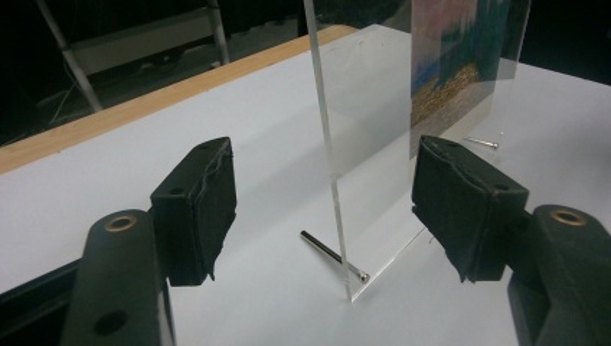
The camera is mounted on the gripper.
What is the true 3D distance from the spot at (45, 271) to the spot at (123, 108)? about 29.3 cm
What is the distance between the camera and the spot at (123, 108)? about 47.1 cm
Estimate depth: the spot at (242, 241). about 26.5 cm
Report the point-to-point distance between the spot at (242, 241) and the spot at (335, 304). about 9.3 cm
Is the spot at (183, 35) farther from the camera than the spot at (335, 304)? Answer yes or no. yes
Say the depth of the spot at (45, 271). about 24.8 cm
